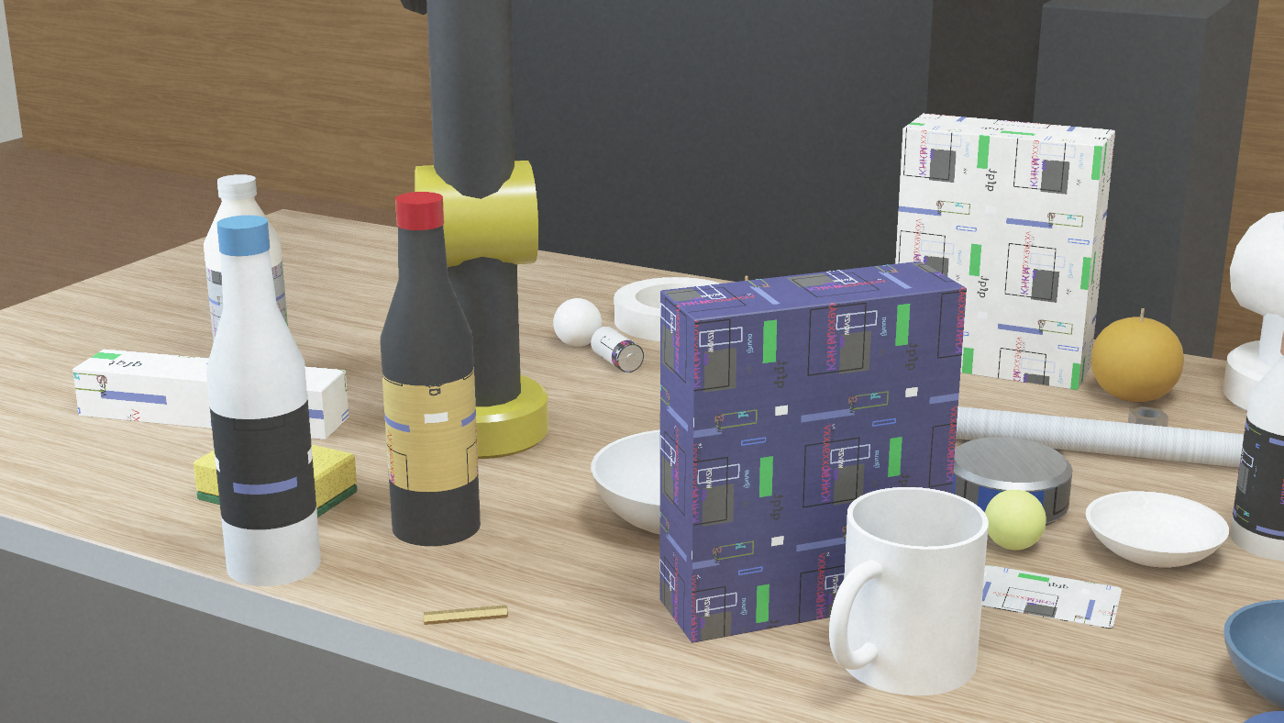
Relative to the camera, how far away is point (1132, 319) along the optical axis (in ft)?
4.269

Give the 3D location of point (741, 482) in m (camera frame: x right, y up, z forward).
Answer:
(0.057, -0.070, 0.933)

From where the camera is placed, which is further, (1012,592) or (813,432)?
(1012,592)

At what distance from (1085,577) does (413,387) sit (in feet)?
1.467

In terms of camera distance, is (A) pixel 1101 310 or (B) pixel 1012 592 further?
(A) pixel 1101 310

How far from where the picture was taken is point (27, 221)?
506.1 centimetres

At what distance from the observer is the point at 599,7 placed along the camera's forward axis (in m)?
2.100

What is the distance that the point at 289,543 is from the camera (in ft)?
3.352

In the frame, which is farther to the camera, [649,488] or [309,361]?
[309,361]

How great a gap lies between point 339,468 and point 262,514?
127 mm

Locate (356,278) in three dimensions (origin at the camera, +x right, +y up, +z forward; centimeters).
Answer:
(-28.6, 8.3, 162.1)

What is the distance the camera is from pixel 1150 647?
95.5 cm

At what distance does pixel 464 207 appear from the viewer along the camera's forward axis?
1151mm

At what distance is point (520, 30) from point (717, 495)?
53.49 inches

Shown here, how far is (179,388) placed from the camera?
1257 mm

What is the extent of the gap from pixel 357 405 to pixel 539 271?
14.90 inches

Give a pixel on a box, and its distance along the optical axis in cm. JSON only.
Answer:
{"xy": [1011, 237], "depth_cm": 131.6}

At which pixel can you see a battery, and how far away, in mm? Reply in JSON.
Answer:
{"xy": [617, 349], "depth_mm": 1368}

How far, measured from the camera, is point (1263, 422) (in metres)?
1.037
